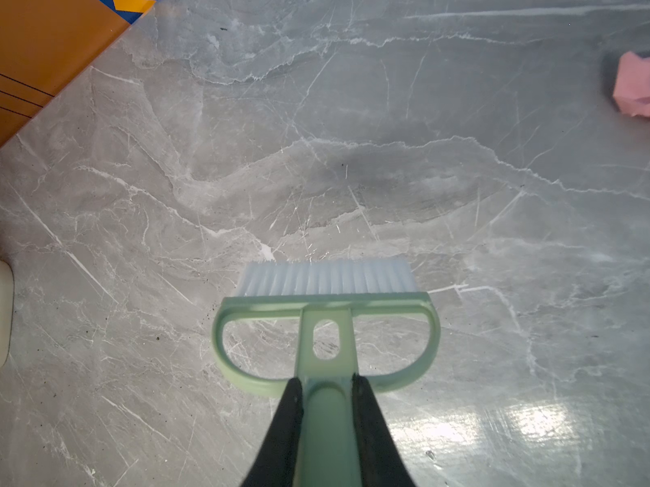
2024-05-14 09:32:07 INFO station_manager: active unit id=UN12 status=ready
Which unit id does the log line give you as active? The active unit id is UN12.
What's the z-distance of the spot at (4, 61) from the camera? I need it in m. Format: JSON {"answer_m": 0.391}
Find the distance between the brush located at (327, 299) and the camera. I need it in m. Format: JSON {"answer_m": 0.114}
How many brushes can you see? You can see one brush.
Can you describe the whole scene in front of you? You are looking down at a grey, marble-patterned surface with pale veins, and a light green brush with white bristles is in your gripper. An orange object with a bit of blue and yellow sits in the top left corner, and part of a pink object shows at the right edge. A rounded off-white edge of something is also just visible on the left.
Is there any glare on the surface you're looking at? Yes, bright reflections of light show on the surface towards the lower right.
